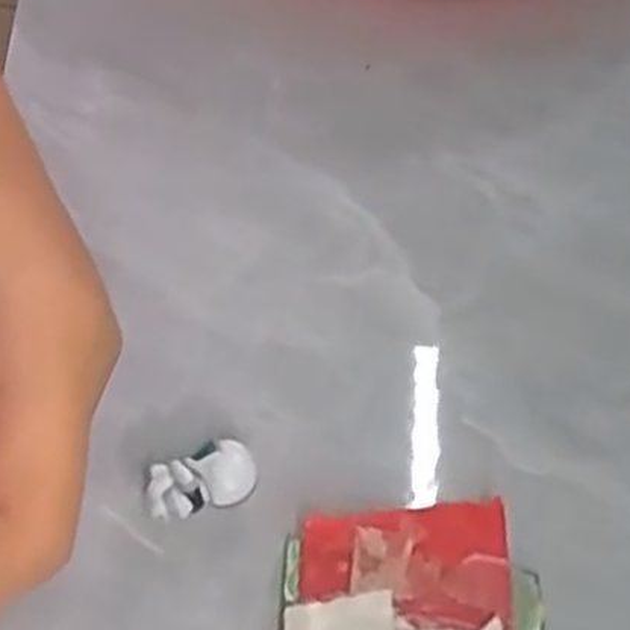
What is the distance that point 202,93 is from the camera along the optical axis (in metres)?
0.244

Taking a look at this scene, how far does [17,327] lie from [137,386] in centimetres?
6.7

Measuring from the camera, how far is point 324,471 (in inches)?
8.94

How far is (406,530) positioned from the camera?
0.221m

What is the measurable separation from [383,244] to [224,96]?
0.193ft

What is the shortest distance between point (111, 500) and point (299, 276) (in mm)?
69

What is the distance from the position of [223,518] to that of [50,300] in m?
0.077

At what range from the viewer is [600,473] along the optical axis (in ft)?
0.760

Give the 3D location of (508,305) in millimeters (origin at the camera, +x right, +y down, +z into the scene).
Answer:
(48, -3, 236)

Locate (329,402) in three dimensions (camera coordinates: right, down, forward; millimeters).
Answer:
(3, 20, 230)

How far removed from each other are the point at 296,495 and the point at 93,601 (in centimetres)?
5.1

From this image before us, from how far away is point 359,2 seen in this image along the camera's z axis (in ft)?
0.789

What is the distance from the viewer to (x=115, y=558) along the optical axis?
0.222 meters

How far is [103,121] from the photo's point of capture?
241 mm

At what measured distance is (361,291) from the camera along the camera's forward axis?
0.237 metres

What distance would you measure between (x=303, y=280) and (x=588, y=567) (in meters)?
0.093

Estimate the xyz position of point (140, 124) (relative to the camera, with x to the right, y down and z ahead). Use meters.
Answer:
(-0.047, -0.051, 0.242)

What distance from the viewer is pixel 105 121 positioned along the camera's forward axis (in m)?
0.241
